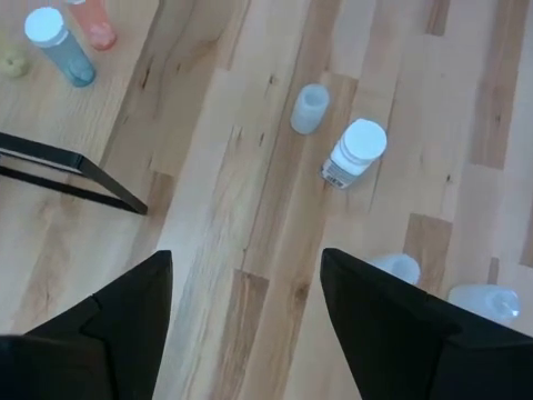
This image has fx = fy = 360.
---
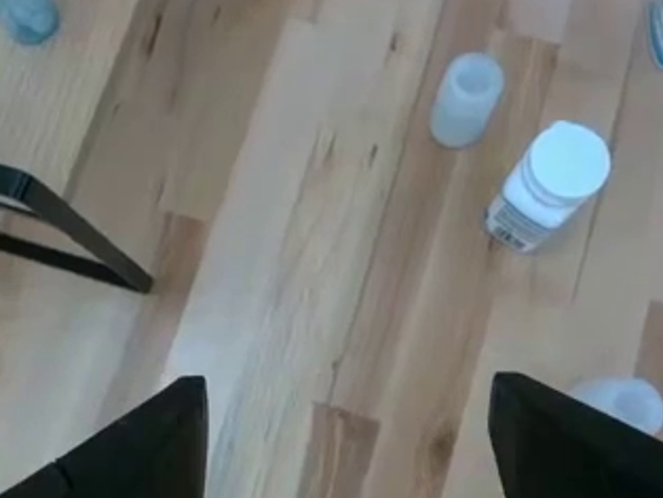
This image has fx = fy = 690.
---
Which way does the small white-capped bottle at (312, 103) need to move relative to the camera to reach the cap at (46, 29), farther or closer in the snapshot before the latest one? Closer
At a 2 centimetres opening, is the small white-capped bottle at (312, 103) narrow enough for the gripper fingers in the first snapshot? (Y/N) N
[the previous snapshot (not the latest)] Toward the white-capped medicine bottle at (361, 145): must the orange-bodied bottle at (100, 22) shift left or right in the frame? Right
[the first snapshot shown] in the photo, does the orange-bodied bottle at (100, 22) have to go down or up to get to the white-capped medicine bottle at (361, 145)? Down
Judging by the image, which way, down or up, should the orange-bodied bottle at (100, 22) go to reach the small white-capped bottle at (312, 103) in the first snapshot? Down
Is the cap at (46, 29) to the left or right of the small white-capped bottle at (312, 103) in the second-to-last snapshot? Left
